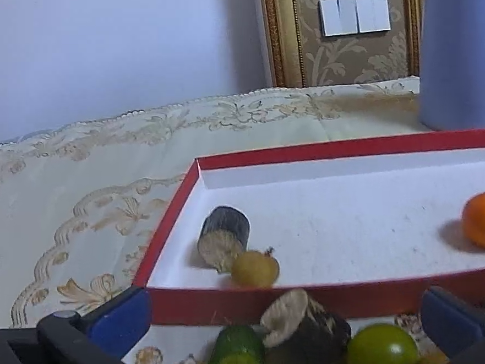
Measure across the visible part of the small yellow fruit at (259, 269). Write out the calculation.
Actual size ≈ 3.1 cm
Opposite edges: (230, 268), (279, 270)
Size in the image = √((279 − 230)² + (270 − 268)²) = 49 px
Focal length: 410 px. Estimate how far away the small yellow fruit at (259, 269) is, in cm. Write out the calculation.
Distance = focal length × actual size ÷ size in the image = 410 × 3.1 ÷ 49 = 25.9 cm
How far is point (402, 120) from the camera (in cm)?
52.2
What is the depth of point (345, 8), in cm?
89.8
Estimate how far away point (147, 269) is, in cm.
26.2
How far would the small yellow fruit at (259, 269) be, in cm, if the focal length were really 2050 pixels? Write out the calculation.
Distance = focal length × actual size ÷ size in the image = 2050 × 3.1 ÷ 49 = 129.7 cm
